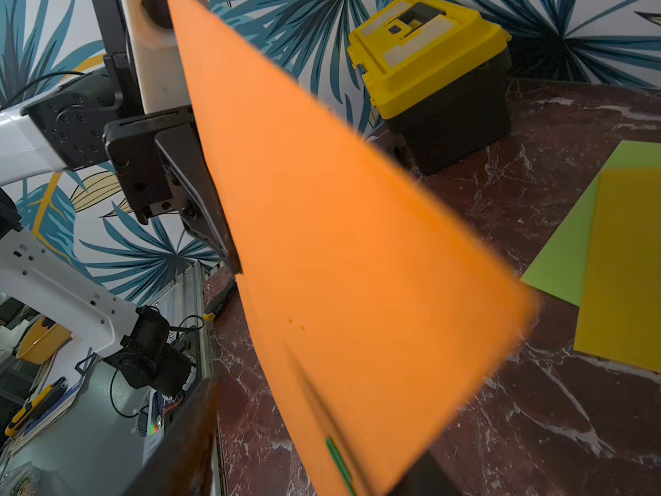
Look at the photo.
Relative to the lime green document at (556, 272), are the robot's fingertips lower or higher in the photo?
The robot's fingertips are lower in the photo.
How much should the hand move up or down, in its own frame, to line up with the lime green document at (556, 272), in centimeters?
The gripper should go 11.6 centimeters down.
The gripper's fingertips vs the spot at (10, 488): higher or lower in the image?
In the image, the gripper's fingertips appear higher than the spot at (10, 488).
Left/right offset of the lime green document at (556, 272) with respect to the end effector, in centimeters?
It's 28.0 centimeters to the right.
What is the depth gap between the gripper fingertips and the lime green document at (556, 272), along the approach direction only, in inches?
8.3 inches along the approach axis.
